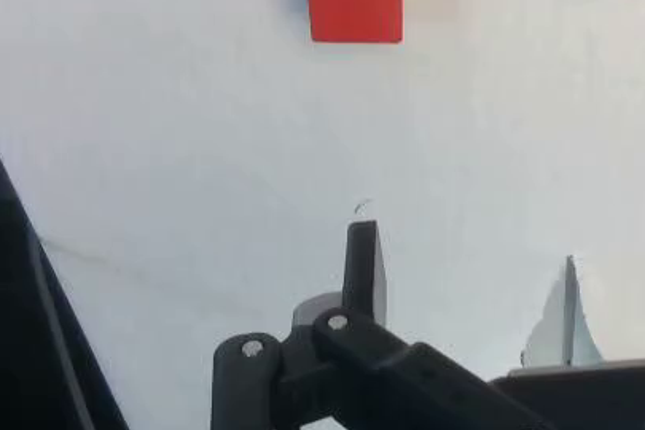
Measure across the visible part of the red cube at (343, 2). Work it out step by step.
Real size ≈ 4.8 cm
Edges: (309, 2), (402, 2)
Apparent size = 402 − 309 = 93 px
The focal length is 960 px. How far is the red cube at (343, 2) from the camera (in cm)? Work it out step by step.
Distance from the camera = focal length × real size ÷ apparent size = 960 × 4.8 ÷ 93 = 49.5 cm
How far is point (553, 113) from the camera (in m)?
0.617
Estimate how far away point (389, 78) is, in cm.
60.0
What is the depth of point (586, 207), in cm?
67.2
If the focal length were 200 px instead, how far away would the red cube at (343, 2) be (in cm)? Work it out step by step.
Distance from the camera = focal length × real size ÷ apparent size = 200 × 4.8 ÷ 93 = 10.3 cm
